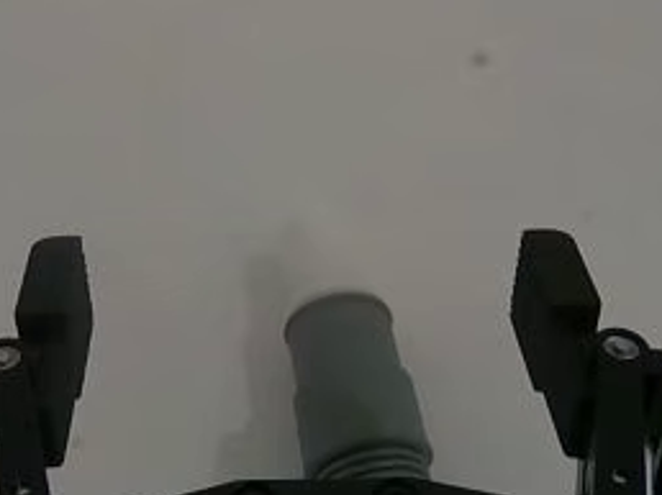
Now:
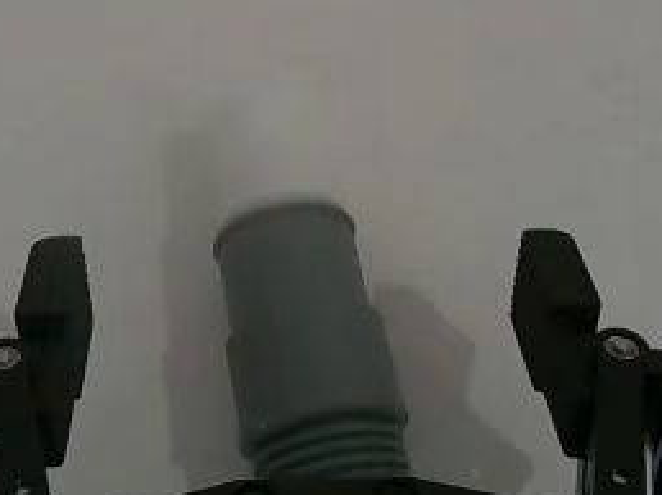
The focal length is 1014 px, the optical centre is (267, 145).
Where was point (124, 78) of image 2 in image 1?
[217, 215]
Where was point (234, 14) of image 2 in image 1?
[303, 165]
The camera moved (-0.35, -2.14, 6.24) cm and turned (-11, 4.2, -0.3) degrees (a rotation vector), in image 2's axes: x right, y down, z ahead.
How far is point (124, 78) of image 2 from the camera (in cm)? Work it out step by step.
Match in image 1: (217, 215)
Lens distortion: small
With the camera's turn undone = (217, 215) rotated by (11, -4.2, 0.3) degrees = (142, 19)
Shift in y = 19 - 78 = -59 px
Pixels from centre = 19 - 145 = -126 px
Depth = (focal length · move down - pixels from centre · move ahead) / shift = (1014 · (-2.14) - (-126) · 6.24) / (-59) = (-2169.96 - (-786.24)) / (-59) = -1383.72 / (-59) = 23.5 cm
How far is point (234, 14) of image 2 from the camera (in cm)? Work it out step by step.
Match in image 1: (303, 165)
Lens distortion: small
With the camera's turn undone = (303, 165) rotated by (11, -4.2, 0.3) degrees = (229, -32)
Shift in y = -32 - 14 = -46 px
Pixels from centre = -32 - 145 = -177 px
Depth = (focal length · move down - pixels from centre · move ahead) / shift = (1014 · (-2.14) - (-177) · 6.24) / (-46) = (-2169.96 - (-1104.48)) / (-46) = -1065.48 / (-46) = 23.2 cm
